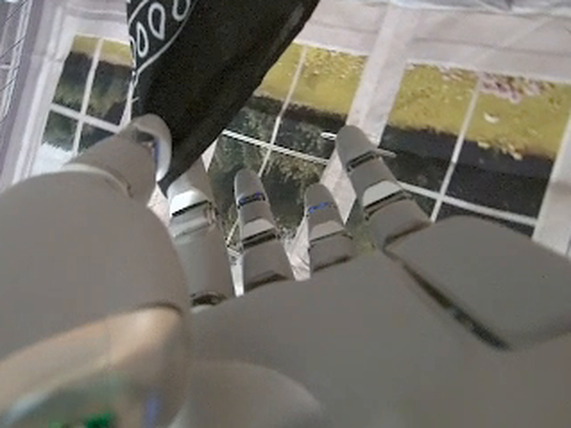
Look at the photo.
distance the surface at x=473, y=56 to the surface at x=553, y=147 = 110mm
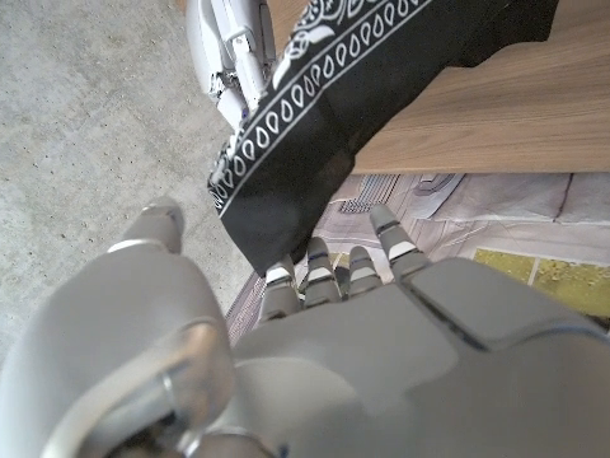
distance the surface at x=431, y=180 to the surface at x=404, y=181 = 63mm
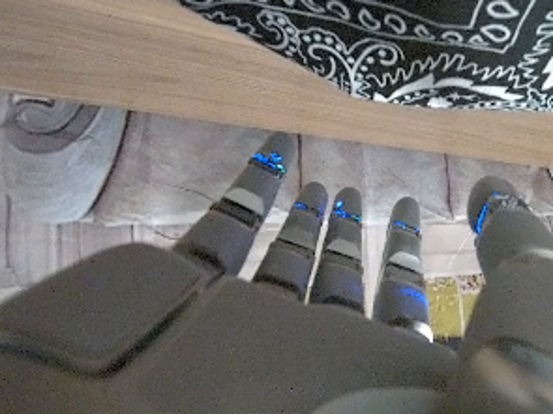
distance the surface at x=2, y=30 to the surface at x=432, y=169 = 392mm
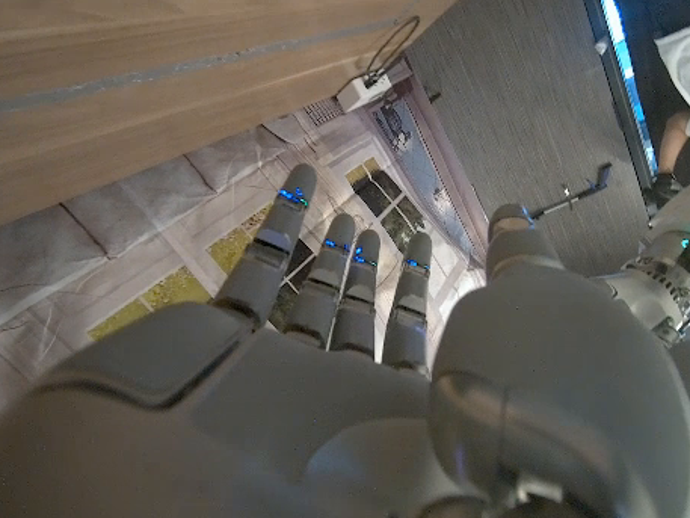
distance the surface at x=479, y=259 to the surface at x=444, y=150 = 351mm
